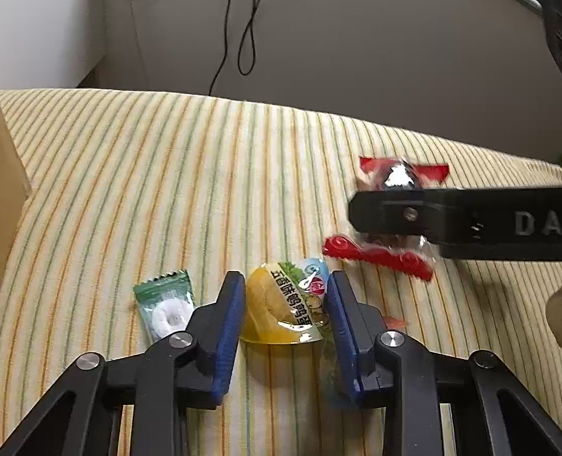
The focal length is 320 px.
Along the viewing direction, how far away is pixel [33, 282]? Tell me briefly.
Maybe 0.110 m.
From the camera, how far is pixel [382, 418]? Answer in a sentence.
I'd say 0.112 m.
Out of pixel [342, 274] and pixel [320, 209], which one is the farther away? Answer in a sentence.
That's pixel [320, 209].
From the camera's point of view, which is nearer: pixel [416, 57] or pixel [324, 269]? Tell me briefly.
Pixel [324, 269], I think.
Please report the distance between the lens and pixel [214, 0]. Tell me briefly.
0.386 m, roughly.
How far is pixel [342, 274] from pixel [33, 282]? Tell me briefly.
~0.136 m
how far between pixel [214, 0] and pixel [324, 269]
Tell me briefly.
Estimated: 0.466 m.
